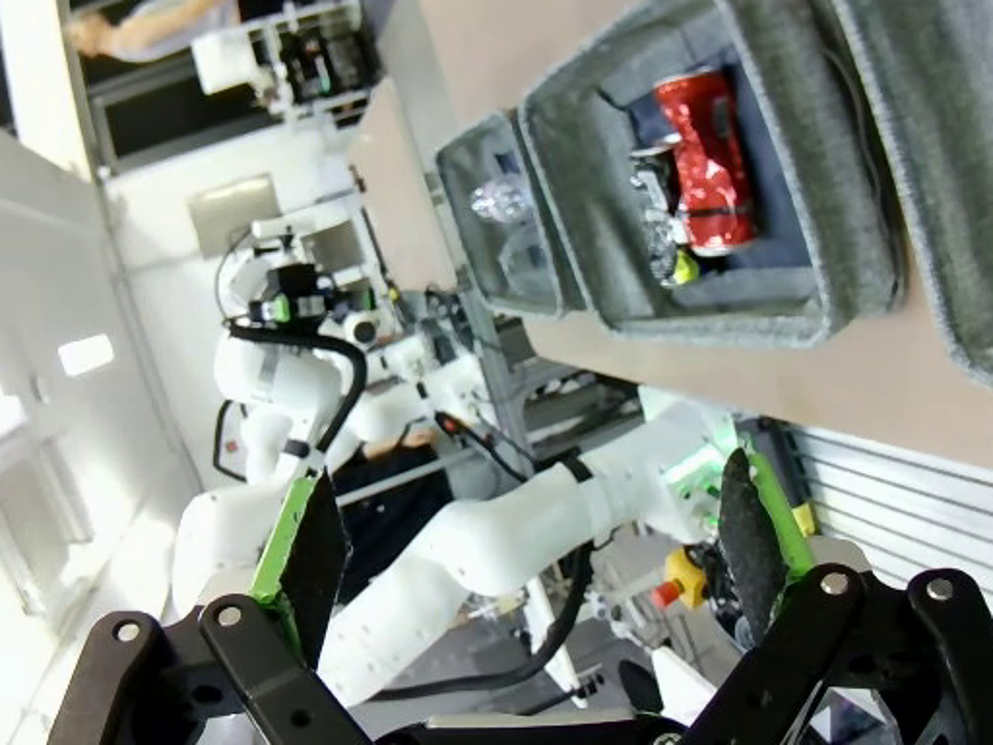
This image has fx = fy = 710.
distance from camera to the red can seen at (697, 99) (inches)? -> 17.8
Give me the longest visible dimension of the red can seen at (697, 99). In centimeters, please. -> 12.5
